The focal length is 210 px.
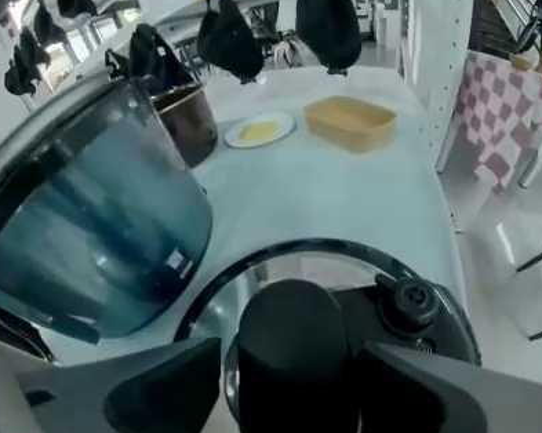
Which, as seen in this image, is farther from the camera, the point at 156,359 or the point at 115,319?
the point at 115,319

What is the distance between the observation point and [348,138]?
0.33 metres

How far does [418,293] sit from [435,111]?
638 mm

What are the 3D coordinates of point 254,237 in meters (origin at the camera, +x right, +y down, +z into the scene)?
(-0.021, 0.027, 0.262)

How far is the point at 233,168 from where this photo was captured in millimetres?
377

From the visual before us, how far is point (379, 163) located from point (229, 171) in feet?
0.84

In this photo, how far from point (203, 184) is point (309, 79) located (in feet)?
2.35

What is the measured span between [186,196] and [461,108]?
1236 millimetres

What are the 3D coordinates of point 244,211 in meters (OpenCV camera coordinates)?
(-0.037, -0.007, 0.297)

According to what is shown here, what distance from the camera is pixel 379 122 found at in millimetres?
350

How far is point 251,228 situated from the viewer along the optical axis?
27.4 cm

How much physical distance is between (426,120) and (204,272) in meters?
0.69

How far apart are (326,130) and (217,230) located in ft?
0.85

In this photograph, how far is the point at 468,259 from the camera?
731mm

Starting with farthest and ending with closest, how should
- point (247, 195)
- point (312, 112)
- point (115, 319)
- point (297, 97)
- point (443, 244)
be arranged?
1. point (297, 97)
2. point (312, 112)
3. point (247, 195)
4. point (443, 244)
5. point (115, 319)

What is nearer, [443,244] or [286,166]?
[443,244]

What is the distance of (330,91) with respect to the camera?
0.65 metres

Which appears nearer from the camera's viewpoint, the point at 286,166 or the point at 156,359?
the point at 156,359

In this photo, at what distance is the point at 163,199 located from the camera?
17.7 cm

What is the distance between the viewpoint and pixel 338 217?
0.26 metres

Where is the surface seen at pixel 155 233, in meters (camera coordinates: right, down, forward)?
(-0.100, 0.013, 0.170)

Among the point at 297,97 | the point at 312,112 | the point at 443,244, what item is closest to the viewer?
the point at 443,244

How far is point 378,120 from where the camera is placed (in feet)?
1.16
